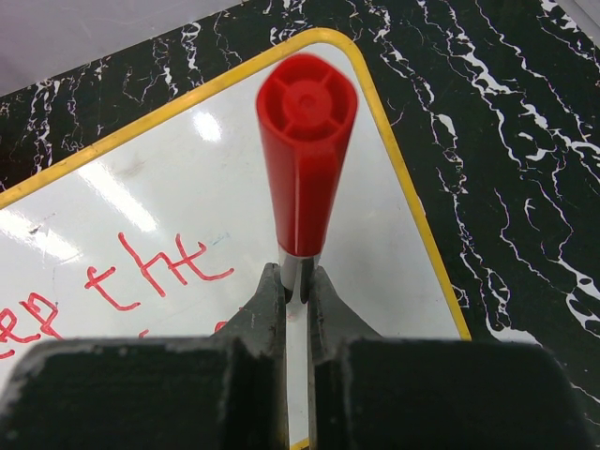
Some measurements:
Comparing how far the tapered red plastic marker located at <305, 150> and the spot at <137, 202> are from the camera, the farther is the spot at <137, 202>.
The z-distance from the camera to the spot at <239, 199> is 17.6 cm.
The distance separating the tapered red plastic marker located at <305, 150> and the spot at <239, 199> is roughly 12.8 cm.
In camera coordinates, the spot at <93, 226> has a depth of 17.1 cm.
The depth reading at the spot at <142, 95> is 44.1 cm.
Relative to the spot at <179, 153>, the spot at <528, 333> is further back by 8.2 cm.
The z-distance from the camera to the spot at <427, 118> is 33.6 cm.
